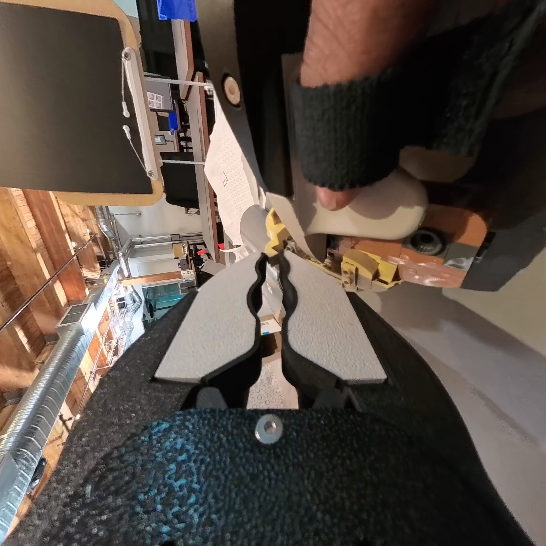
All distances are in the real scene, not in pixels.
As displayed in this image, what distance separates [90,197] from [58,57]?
0.238m

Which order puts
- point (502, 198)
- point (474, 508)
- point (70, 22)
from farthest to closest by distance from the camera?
point (70, 22) > point (502, 198) > point (474, 508)

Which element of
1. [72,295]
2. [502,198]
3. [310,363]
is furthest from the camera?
[72,295]

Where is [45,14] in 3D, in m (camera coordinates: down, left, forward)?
(-0.417, 0.368, 0.370)

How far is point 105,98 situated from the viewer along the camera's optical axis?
43.1 cm

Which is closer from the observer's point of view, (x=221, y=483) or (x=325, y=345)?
(x=221, y=483)

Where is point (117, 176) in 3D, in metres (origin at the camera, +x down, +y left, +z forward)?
(-0.210, 0.339, 0.499)

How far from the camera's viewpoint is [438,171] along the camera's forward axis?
0.084m

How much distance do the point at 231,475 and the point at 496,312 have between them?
12.4 centimetres

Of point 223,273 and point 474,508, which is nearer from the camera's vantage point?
point 474,508

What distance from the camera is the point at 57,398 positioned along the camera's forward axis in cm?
278.7

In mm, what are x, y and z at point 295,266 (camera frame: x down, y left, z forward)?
(-3, -11, 111)

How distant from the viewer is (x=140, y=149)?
0.481 m

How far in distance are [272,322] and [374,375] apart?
11.68 inches

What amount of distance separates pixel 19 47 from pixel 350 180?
0.659 m

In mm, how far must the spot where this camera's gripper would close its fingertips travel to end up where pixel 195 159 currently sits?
2251

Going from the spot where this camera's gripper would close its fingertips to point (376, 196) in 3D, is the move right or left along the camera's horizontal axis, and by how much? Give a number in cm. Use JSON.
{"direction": "right", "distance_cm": 3.4}

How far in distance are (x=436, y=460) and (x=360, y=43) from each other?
3.23 inches

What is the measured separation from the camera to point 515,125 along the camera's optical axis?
0.287ft

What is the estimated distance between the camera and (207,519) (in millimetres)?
38

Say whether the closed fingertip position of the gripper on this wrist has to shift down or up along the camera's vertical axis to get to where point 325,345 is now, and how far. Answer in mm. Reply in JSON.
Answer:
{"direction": "down", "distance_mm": 34}

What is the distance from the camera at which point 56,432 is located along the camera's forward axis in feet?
12.135

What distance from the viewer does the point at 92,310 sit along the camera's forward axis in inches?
164.79

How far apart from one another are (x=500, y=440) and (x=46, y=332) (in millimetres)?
5785

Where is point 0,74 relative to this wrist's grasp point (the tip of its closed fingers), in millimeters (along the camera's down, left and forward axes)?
(-339, 480, 261)

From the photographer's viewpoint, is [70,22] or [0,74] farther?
[0,74]

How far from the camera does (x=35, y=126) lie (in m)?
0.444
